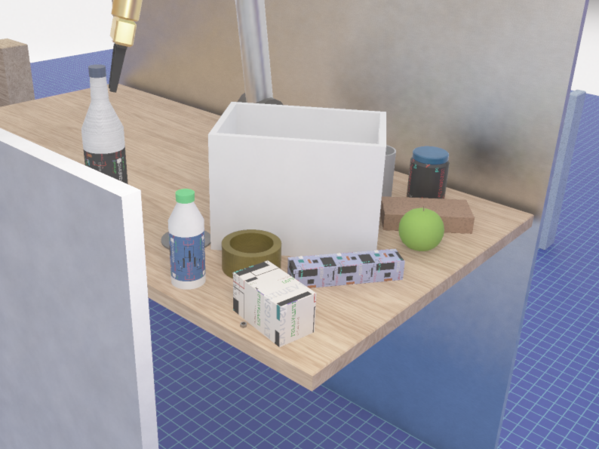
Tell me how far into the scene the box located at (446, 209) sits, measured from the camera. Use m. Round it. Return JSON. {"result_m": 1.4}
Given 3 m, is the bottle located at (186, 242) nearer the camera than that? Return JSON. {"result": true}
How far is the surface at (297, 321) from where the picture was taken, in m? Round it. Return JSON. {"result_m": 1.0}
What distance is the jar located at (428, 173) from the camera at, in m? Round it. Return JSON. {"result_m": 1.4}
